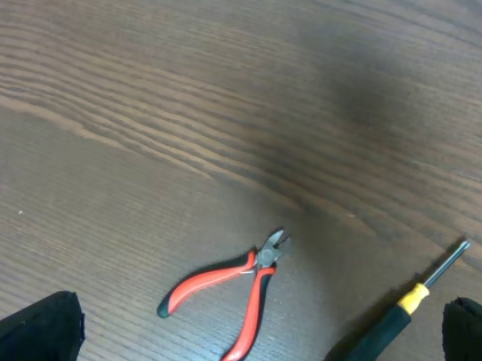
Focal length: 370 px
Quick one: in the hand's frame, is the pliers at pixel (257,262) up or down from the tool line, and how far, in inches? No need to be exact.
The gripper should go 4 in down.

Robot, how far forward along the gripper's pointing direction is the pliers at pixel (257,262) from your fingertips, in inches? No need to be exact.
Approx. 6 in.

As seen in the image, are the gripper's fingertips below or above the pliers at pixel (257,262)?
In the image, the gripper's fingertips are below the pliers at pixel (257,262).

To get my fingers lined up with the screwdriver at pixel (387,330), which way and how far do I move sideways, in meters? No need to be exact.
Around 0.09 m right.

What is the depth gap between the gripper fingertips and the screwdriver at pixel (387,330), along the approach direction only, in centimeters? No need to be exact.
Estimated 12 cm.

